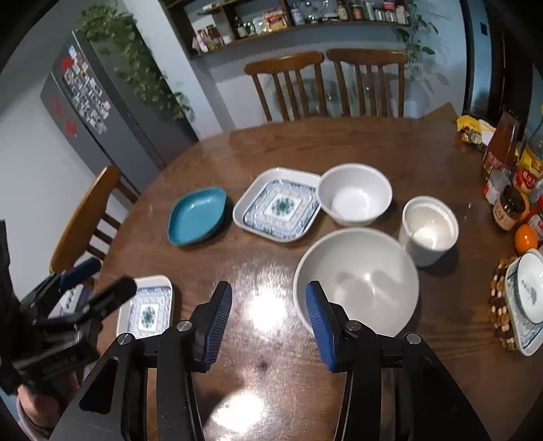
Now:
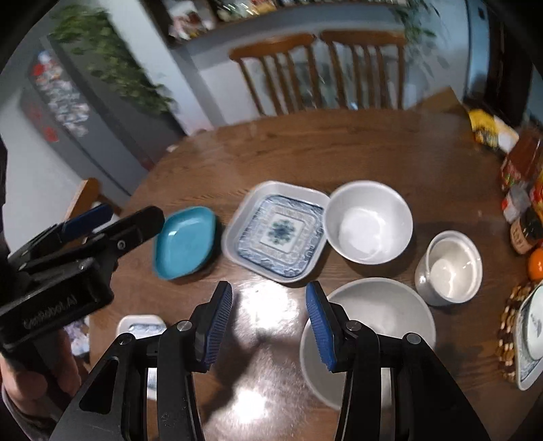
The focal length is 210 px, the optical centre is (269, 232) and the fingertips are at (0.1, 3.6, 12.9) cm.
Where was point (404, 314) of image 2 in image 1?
[388, 264]
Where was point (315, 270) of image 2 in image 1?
[310, 232]
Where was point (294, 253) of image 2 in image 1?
[292, 222]
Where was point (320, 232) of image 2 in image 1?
[315, 206]
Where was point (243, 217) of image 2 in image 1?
[250, 196]
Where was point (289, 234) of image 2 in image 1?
[289, 208]
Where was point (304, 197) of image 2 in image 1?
[303, 180]
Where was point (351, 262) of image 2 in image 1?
[340, 225]
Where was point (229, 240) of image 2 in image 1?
[237, 213]
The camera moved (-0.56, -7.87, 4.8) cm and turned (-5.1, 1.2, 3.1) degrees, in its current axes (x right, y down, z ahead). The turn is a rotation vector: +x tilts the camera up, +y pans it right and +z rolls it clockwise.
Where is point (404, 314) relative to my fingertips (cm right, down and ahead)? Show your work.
Match in image 1: (388, 264)
Lens distortion: too large to triangulate
Depth: about 18.5 cm
Right of the camera: about 15.0 cm
Down from the camera: about 9.2 cm
Offset = (right, down, depth) - fingertips = (15.0, 9.2, 18.5) - (0.1, 3.6, 12.9) = (14.9, 5.6, 5.6) cm
Between the fingers? no
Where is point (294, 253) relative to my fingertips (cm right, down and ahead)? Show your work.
Match in image 1: (292, 222)
Lens distortion: small
With the camera's turn undone = (292, 222) rotated by (5.1, -1.2, -3.1) degrees = (287, 202)
Shift in y = 202 - 253 = -51 px
Pixels from centre = 202 - 232 = -30 px
Depth = (focal length * move down - pixels from centre * move ahead) / shift = (210 * (-7.87) - (-30) * 4.8) / (-51) = (-1652.7 - (-144)) / (-51) = -1508.7 / (-51) = 29.6 cm
Right of the camera = (x - centre x) * depth / focal length = (294 - 269) * 29.6 / 210 = 3.5 cm
Down from the camera = (y - centre y) * depth / focal length = (253 - 232) * 29.6 / 210 = 3.0 cm
Offset = (right, down, depth) - fingertips = (3.5, 3.0, 29.6) - (0.1, 3.6, 12.9) = (3.4, -0.6, 16.7) cm
Between the fingers? no
